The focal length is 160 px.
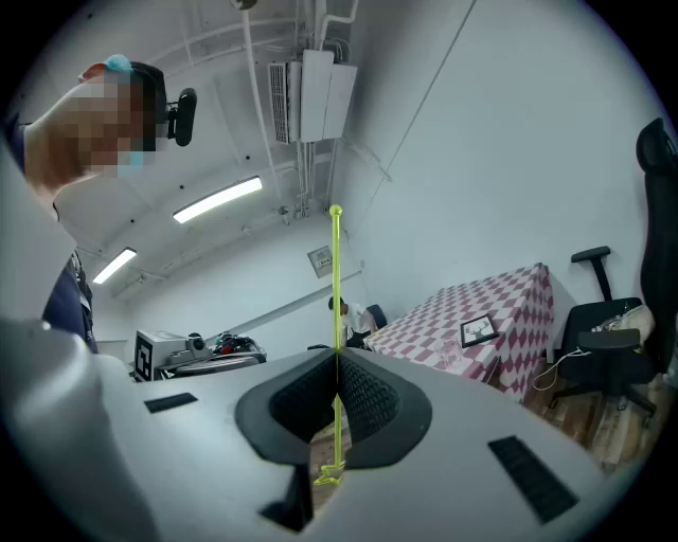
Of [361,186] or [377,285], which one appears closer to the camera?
[361,186]

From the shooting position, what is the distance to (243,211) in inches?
104.20

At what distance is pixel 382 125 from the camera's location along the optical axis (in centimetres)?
123.9

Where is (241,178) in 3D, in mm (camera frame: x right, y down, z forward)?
(-1502, -1403, 2043)

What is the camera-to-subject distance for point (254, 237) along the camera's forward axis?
3085mm

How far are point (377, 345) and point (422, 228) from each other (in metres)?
1.19

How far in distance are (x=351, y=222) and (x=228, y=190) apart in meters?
2.06

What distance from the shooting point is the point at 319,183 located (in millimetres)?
2780

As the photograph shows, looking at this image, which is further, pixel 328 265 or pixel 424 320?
pixel 328 265

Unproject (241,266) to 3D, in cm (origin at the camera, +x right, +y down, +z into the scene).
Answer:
(-196.2, -6.4, 292.5)

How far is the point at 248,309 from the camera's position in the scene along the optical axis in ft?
9.12

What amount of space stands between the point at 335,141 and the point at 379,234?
1474mm

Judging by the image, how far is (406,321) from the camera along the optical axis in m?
1.21

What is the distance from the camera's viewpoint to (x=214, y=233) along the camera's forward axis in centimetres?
261.2

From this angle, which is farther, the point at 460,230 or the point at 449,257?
the point at 449,257

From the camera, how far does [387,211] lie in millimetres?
1865

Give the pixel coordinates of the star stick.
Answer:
[336, 296]

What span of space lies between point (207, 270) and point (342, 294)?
9.444 feet
